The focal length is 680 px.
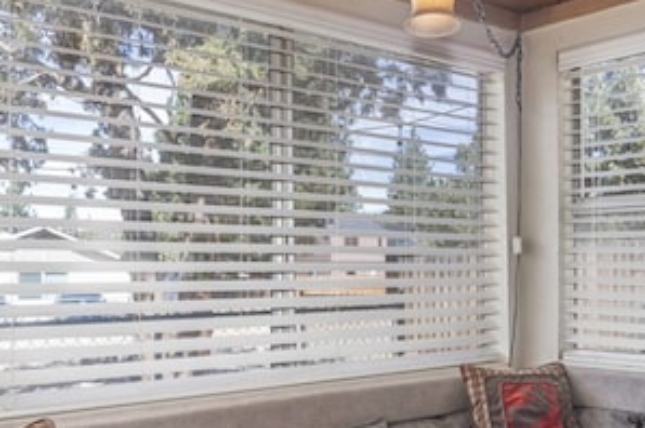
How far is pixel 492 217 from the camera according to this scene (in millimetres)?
3039

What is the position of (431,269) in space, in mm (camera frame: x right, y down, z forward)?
(458, 236, 2801)

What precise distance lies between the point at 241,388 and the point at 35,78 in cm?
113

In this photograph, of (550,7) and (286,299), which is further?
(550,7)

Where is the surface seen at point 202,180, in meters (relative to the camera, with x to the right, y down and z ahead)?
(-0.39, -0.10, 2.29)

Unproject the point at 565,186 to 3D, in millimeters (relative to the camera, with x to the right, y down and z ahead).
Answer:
(1065, -110, 2958)

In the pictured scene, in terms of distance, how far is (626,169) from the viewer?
109 inches

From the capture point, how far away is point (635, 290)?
2675mm

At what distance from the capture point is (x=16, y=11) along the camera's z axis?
6.66 ft

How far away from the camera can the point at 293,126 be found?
8.20 ft

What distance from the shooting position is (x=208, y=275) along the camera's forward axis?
2.26 metres

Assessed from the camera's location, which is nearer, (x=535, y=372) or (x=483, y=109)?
(x=535, y=372)

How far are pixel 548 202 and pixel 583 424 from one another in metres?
0.98

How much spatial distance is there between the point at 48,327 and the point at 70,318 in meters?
0.07

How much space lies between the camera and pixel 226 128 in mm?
2353

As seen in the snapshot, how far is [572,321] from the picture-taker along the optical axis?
2.88 metres

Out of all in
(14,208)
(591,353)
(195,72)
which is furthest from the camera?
(591,353)

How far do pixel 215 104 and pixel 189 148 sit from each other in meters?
0.19

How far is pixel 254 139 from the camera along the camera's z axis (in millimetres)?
2397

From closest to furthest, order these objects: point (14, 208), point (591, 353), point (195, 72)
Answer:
point (14, 208)
point (195, 72)
point (591, 353)

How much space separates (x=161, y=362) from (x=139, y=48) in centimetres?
98

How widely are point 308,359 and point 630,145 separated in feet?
5.17

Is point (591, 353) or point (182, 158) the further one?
point (591, 353)
